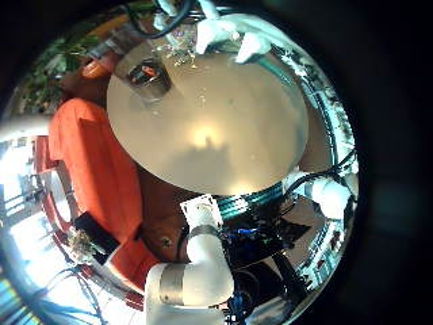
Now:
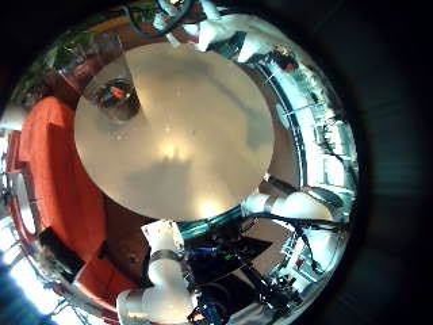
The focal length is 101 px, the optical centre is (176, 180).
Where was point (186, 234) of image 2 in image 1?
[224, 214]
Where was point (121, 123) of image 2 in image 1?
[155, 100]
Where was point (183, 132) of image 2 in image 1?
[219, 102]
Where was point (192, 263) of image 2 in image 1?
[227, 246]
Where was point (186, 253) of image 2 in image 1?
[223, 234]
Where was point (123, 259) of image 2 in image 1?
[157, 242]
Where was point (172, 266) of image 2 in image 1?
[213, 242]
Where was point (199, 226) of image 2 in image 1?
[237, 207]
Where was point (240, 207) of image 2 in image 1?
[281, 185]
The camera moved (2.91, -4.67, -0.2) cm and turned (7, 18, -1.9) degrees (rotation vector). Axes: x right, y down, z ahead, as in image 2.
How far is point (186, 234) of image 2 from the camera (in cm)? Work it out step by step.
Match in image 1: (224, 214)
Lens distortion: too large to triangulate
Depth ≈ 40.7 cm
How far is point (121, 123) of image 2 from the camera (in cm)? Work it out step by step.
Match in image 1: (155, 100)
Lens distortion: too large to triangulate
Depth ≈ 27.3 cm
